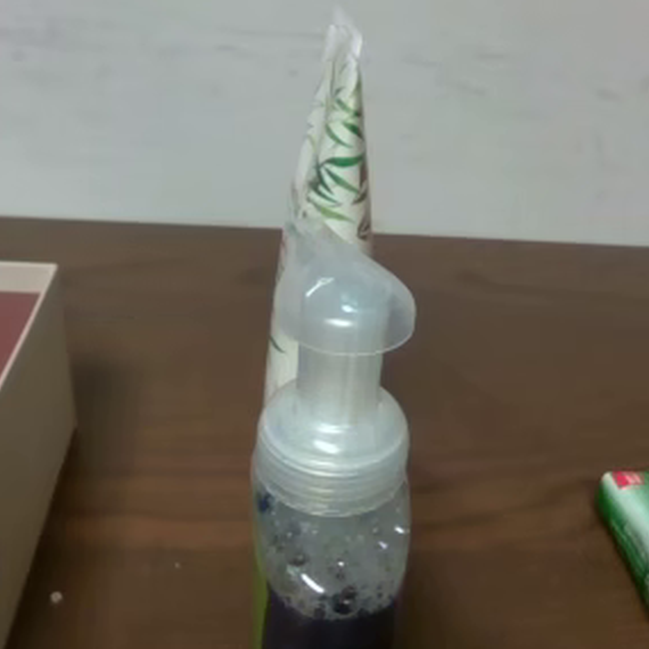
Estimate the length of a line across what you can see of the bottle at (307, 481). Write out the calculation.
Real size ~ 4.1 cm
Opposite edges: (253, 480), (405, 484)
Apparent size = sqrt((405 - 253)**2 + (484 - 480)**2) = 152 px
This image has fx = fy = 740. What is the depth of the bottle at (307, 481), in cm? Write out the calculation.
Depth = focal length * real size / apparent size = 740 * 4.1 / 152 = 20.0 cm
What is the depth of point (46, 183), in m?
0.580
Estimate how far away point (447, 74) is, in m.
0.556
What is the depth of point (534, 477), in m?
0.378
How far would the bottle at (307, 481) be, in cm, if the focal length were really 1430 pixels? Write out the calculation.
Depth = focal length * real size / apparent size = 1430 * 4.1 / 152 = 38.6 cm
